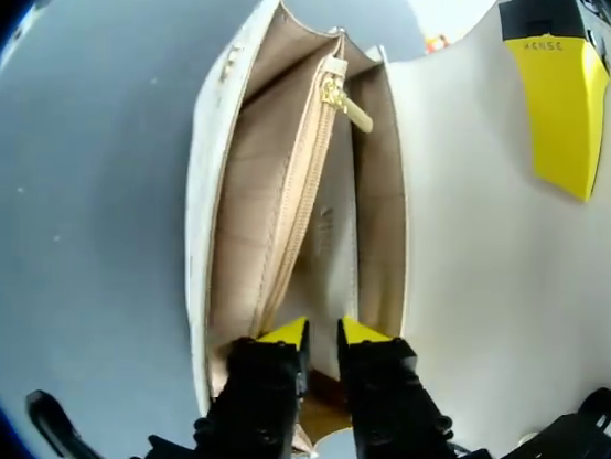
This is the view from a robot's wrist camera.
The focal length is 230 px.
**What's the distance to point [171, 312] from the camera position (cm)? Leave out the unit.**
14.1

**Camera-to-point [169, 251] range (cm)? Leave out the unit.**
14.3

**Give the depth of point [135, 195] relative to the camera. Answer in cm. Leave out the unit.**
12.8

